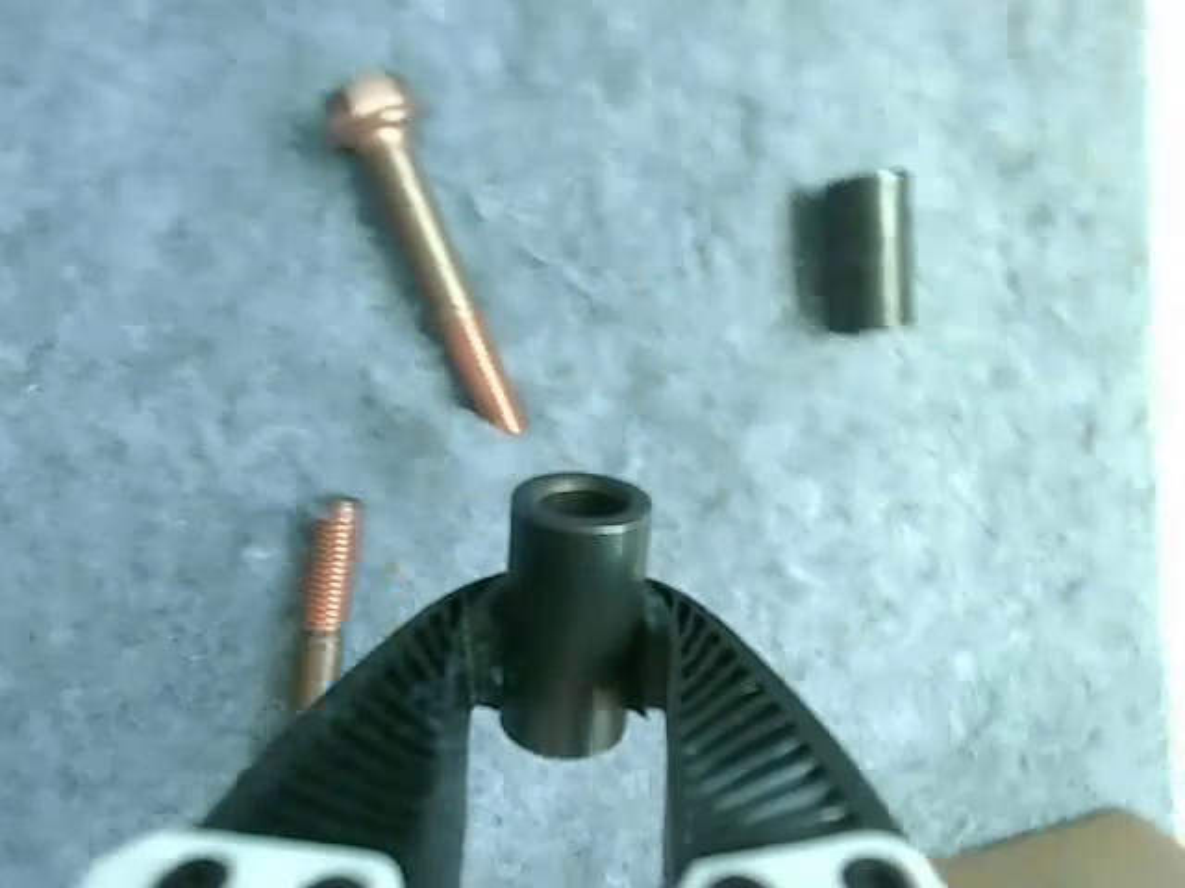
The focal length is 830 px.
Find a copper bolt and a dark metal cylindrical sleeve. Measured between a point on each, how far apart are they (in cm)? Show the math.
Copper bolt: at (373, 111), depth: about 15.1 cm
Dark metal cylindrical sleeve: at (569, 602), depth: about 10.8 cm
Difference across the image: about 8.9 cm
Depth difference = 15.1 - 10.8 = 4.3 cm
Straight-line distance = sqrt(difference across the image^2 + depth difference^2) = sqrt(8.9^2 + 4.3^2) = 9.9 cm
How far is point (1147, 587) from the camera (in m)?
0.229
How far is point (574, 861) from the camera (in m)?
0.202
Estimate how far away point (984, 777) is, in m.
0.226
